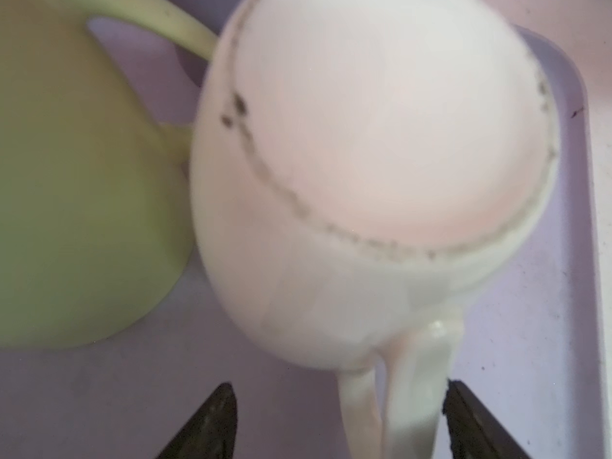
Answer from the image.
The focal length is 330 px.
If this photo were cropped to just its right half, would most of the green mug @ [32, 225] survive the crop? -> No.
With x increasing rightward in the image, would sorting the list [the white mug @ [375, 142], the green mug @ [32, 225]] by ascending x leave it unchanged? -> No.
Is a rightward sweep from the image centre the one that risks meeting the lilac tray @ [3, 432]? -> No.
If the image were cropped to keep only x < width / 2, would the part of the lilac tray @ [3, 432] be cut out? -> No.
